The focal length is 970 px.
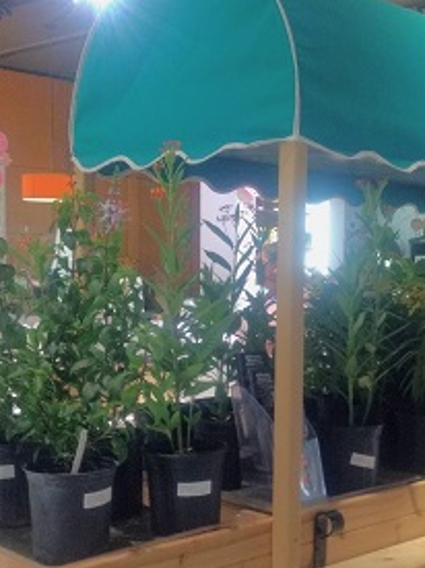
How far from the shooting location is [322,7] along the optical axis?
6.87 feet

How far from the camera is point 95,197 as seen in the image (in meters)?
2.21

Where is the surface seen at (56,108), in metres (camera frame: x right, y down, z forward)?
(-1.69, -1.92, 11.11)

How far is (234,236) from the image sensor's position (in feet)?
8.59

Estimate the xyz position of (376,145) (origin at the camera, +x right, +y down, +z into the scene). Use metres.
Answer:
(0.35, -0.30, 2.08)

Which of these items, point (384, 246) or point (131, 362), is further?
point (384, 246)

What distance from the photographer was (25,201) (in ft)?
35.5

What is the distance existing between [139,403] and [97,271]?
0.29m

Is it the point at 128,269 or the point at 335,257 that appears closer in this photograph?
the point at 128,269

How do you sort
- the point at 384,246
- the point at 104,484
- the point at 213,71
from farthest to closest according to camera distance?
the point at 384,246 > the point at 213,71 > the point at 104,484

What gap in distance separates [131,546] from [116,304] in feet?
1.60

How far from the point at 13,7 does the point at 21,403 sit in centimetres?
711

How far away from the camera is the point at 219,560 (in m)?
1.97

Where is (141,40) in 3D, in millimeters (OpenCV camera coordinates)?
(-169, -589, 2444)

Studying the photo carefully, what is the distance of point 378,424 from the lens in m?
2.38

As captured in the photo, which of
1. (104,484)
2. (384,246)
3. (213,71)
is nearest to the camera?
(104,484)

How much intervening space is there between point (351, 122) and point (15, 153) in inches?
357

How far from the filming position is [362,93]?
208cm

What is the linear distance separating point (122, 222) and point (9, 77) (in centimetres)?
894

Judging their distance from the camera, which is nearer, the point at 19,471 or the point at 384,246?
the point at 19,471

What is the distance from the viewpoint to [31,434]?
6.45 feet

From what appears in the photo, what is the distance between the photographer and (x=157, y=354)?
1.98m

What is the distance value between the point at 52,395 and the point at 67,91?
960cm
